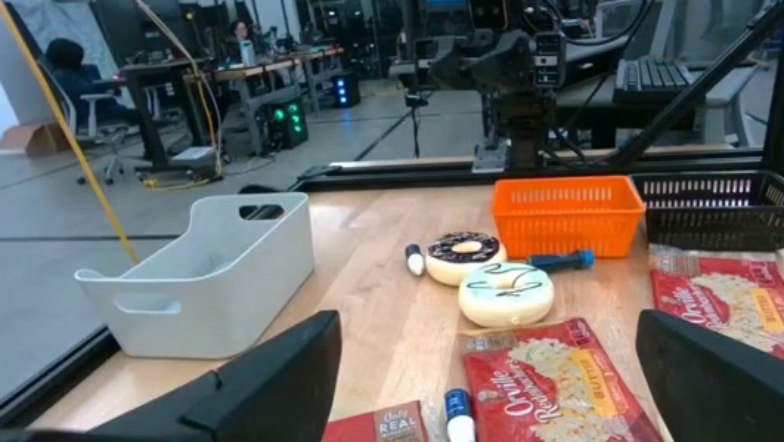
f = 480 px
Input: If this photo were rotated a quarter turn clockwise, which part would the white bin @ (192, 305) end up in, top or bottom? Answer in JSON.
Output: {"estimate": "top"}
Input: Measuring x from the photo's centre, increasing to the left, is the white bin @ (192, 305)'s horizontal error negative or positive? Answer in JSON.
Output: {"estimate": "positive"}
